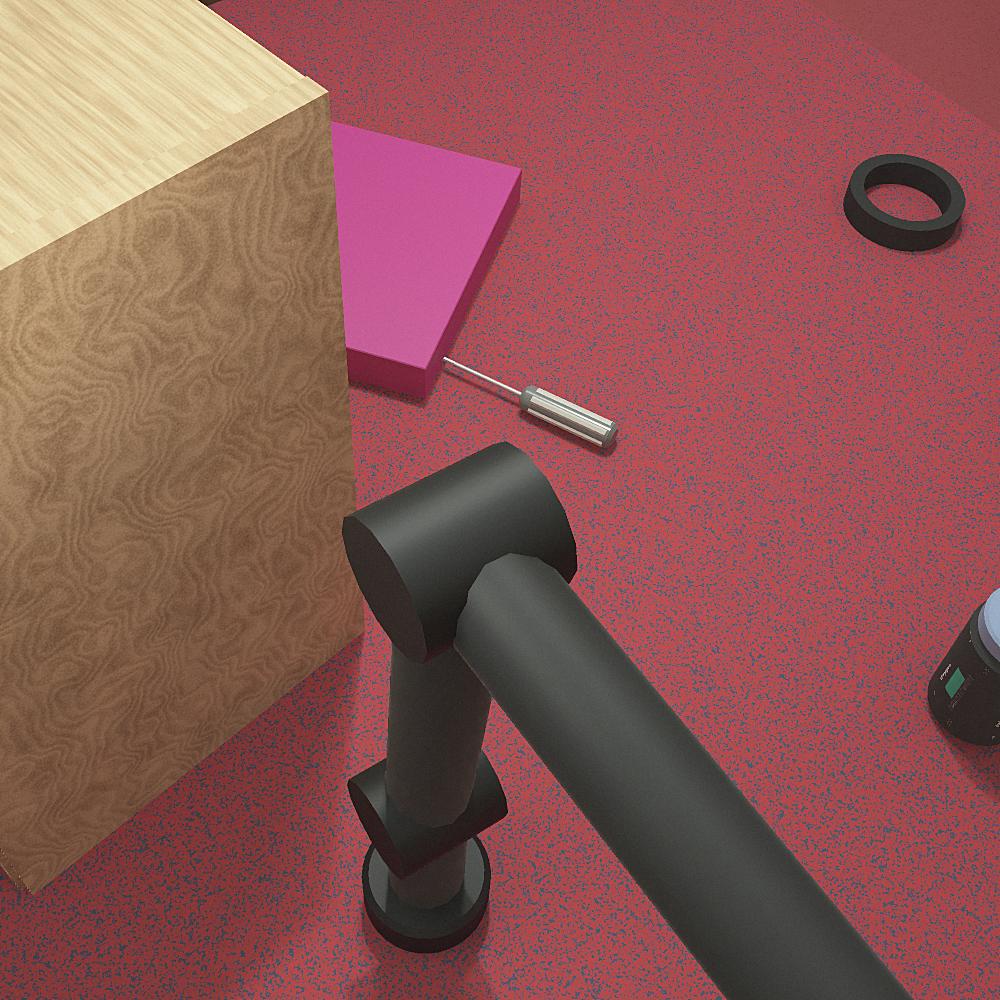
(1) Where along the depth axis is the screwdriver at [557, 411], counting from the camera, in metres? Format: JSON
Solution: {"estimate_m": 0.980}
(2) Where along the depth axis is the point at [505, 431], counting from the camera, in metres? Format: JSON
Solution: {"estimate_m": 0.991}
(3) Where along the depth axis is the point at [683, 314], counting from the camera, in metres? Format: JSON
Solution: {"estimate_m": 1.073}
(4) Where along the depth axis is the point at [923, 373], counting from the camera, in metres? Format: JSON
Solution: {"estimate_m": 1.047}
(5) Where along the depth axis is the point at [377, 733], counting from the camera, in metres? Format: JSON
Solution: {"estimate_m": 0.840}
